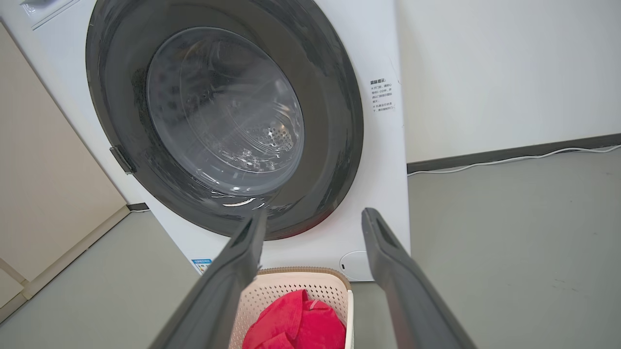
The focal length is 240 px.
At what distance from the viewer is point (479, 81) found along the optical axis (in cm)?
74.5

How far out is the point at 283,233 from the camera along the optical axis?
19.42 inches

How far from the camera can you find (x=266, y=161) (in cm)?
48.7

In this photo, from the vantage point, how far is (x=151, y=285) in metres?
0.81

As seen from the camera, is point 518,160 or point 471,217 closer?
point 471,217

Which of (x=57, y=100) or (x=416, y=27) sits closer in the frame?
(x=416, y=27)

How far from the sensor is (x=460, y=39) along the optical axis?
69.0 cm

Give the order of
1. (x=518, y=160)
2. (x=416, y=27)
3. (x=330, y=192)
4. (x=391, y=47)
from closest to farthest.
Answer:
(x=391, y=47) < (x=330, y=192) < (x=416, y=27) < (x=518, y=160)

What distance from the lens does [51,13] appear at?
37.4 cm

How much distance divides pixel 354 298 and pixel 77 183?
127.0 centimetres

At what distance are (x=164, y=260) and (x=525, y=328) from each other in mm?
1071

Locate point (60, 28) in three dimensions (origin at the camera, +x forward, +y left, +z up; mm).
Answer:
(385, 433, 259)

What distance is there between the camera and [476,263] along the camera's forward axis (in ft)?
1.88

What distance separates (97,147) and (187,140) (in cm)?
92.7

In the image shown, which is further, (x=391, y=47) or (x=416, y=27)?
(x=416, y=27)

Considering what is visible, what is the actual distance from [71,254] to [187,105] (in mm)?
1121

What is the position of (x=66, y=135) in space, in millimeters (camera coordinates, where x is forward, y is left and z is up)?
(998, 1066, 177)

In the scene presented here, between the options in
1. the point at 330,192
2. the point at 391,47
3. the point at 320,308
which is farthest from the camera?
the point at 320,308

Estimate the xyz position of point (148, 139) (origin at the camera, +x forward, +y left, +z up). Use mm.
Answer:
(460, 316, 71)

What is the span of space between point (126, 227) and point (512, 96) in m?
1.73

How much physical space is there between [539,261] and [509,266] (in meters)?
0.07

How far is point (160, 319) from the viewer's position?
669mm

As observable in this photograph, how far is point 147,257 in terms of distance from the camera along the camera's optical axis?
3.093 feet
